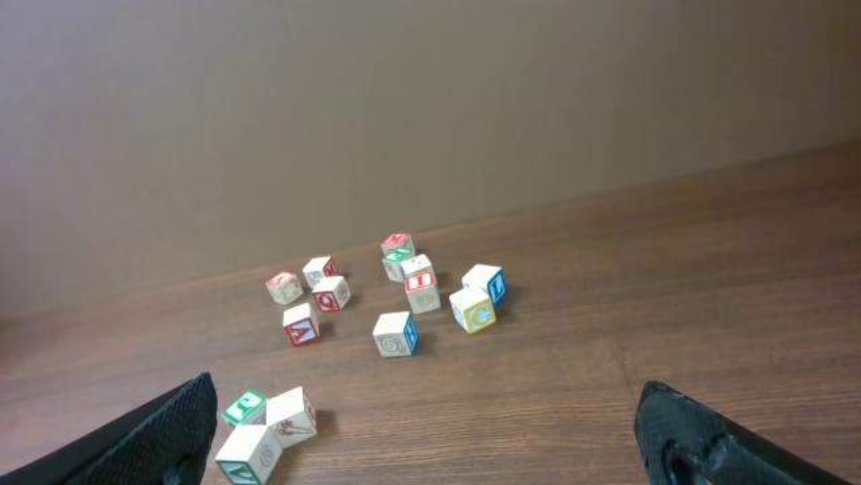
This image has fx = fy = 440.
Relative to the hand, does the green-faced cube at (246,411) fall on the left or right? I'd say left.
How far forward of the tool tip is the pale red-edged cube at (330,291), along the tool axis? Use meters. I'd say 0.36 meters.
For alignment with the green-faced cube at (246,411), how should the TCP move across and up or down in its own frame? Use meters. It's 0.15 meters left and 0.20 meters down in the gripper's frame.
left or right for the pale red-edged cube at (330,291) Left.
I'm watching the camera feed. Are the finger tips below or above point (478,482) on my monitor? In the image, the finger tips are above point (478,482).
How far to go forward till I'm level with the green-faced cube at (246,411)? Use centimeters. I'd say 19 centimeters.
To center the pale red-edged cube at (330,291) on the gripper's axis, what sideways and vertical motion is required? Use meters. It's 0.11 meters left and 0.19 meters down.
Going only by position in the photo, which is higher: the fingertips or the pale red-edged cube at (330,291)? The pale red-edged cube at (330,291) is higher in the photo.
